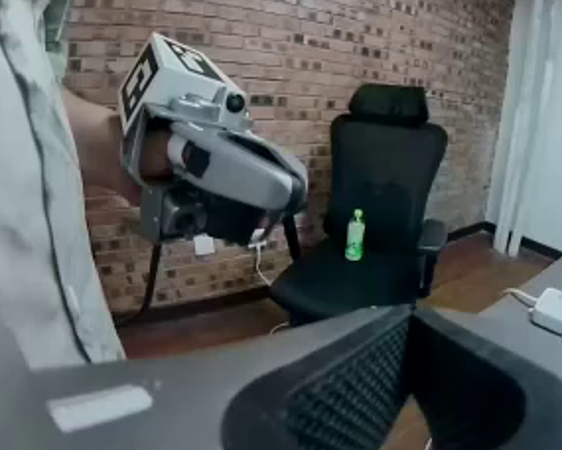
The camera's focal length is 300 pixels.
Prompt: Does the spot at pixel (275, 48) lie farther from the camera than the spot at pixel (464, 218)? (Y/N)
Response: N

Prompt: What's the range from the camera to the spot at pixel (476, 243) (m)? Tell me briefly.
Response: Roughly 1.94 m.

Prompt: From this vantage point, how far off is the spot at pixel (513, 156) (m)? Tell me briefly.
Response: Roughly 1.51 m from the viewpoint.

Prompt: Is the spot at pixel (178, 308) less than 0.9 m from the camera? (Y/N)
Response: N

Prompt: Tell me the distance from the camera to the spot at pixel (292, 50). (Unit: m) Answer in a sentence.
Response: The depth is 1.21 m.

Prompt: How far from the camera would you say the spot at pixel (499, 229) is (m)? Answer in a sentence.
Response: It's roughly 1.74 m from the lens.

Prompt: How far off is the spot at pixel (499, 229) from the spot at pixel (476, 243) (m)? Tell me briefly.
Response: Looks like 0.24 m.

